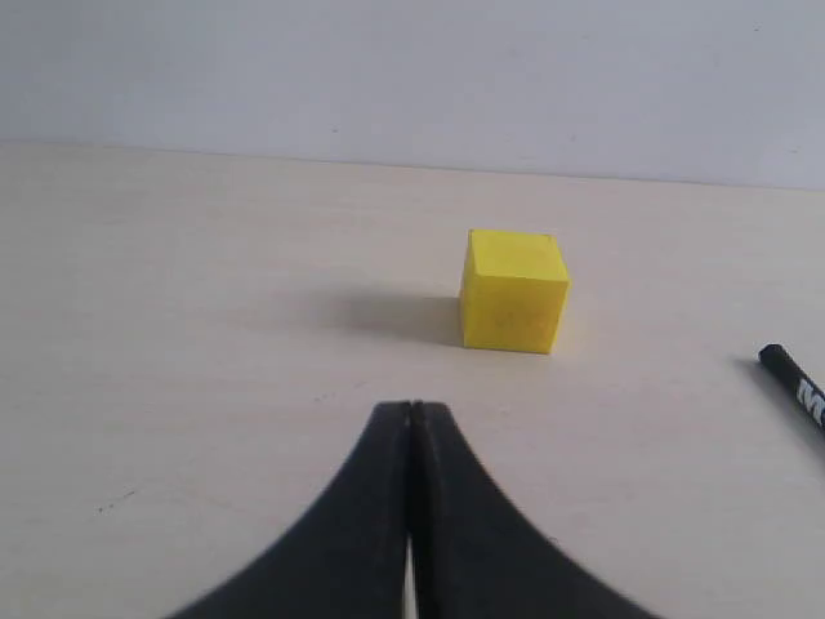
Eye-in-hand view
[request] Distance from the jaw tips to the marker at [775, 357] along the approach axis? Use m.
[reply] Around 0.285 m.
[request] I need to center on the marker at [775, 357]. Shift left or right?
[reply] Right.
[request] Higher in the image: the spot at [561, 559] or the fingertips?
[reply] The fingertips.
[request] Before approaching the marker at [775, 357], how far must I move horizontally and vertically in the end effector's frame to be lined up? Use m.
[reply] Right: 0.244 m, then down: 0.128 m.
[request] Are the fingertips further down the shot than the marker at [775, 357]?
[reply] Yes.
